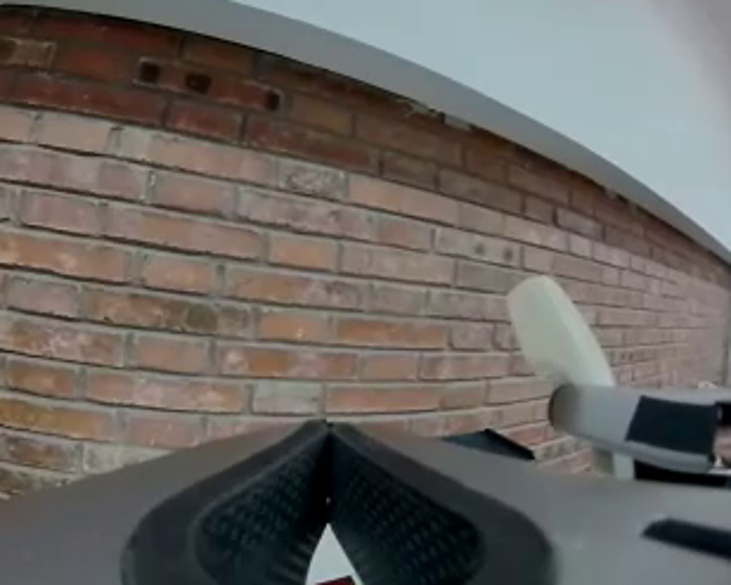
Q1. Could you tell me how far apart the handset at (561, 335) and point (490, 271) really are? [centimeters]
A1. 57.1 centimeters

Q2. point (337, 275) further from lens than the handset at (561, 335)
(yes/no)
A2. yes

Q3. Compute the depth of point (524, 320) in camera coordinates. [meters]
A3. 0.209 meters

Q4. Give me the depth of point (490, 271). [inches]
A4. 28.8 inches

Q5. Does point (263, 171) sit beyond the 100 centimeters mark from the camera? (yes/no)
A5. no

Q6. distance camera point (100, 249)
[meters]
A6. 0.416 meters

